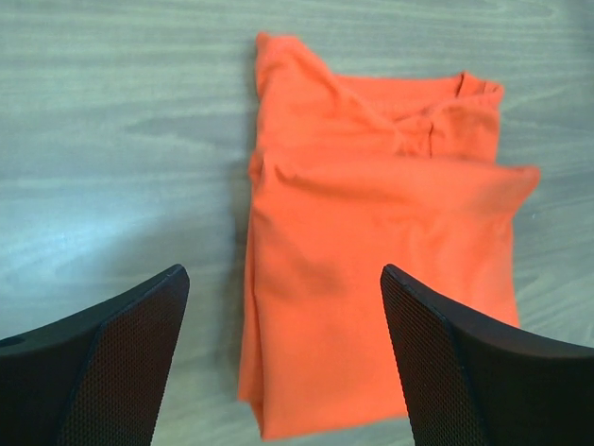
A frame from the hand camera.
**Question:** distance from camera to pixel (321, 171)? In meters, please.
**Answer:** about 0.210 meters

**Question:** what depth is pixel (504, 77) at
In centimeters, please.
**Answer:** about 32.2 centimeters

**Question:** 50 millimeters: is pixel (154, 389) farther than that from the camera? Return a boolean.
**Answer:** true

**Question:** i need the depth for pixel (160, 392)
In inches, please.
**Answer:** about 4.7 inches

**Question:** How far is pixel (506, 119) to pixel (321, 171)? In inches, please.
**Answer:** about 8.3 inches

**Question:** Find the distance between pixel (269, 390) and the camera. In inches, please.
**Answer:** about 7.7 inches

